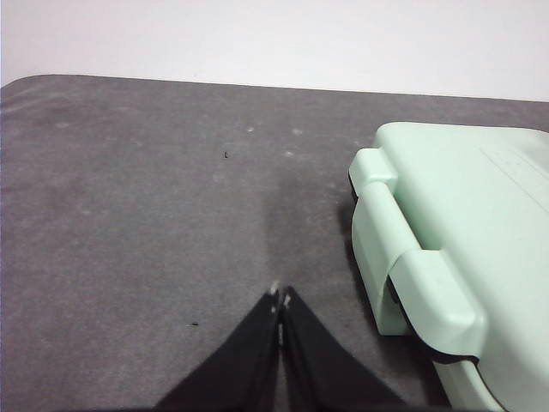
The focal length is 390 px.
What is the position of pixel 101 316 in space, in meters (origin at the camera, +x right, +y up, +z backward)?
(-0.117, -0.072, -0.255)

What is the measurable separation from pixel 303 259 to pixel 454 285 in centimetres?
14.4

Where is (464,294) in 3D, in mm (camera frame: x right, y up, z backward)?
(84, -41, -180)

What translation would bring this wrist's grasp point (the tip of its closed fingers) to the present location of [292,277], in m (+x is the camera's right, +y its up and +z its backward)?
(0.008, -0.025, -0.174)

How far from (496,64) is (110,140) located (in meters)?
0.655

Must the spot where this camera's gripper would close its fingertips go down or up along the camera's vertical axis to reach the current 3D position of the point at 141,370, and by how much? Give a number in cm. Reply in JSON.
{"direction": "down", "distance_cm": 6.5}

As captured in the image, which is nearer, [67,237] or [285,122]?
[67,237]

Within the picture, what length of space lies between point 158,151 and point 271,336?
0.395 m

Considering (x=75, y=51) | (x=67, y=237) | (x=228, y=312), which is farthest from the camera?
(x=75, y=51)

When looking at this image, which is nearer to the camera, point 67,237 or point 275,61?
point 67,237

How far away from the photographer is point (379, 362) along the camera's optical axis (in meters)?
0.241

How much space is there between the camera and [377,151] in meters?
0.304

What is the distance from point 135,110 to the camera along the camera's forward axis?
0.555m

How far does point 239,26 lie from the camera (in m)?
0.639

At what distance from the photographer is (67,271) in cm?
28.5

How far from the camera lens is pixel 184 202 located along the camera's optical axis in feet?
1.213

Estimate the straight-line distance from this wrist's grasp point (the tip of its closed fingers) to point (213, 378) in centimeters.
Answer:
5.1

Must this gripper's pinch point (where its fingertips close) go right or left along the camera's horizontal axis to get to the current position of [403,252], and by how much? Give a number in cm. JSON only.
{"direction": "right", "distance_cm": 6.6}

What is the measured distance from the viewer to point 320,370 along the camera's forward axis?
0.076m

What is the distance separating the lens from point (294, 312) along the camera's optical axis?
0.101 m

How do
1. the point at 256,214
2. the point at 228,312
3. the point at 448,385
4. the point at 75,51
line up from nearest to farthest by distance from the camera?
the point at 448,385
the point at 228,312
the point at 256,214
the point at 75,51

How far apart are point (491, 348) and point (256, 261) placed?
0.592 ft

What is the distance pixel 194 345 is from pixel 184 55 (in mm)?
549

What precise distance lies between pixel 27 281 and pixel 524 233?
1.044 feet

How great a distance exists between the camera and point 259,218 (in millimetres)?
357

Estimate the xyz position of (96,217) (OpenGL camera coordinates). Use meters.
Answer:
(-0.161, -0.010, -0.341)

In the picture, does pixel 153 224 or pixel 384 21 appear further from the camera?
pixel 384 21
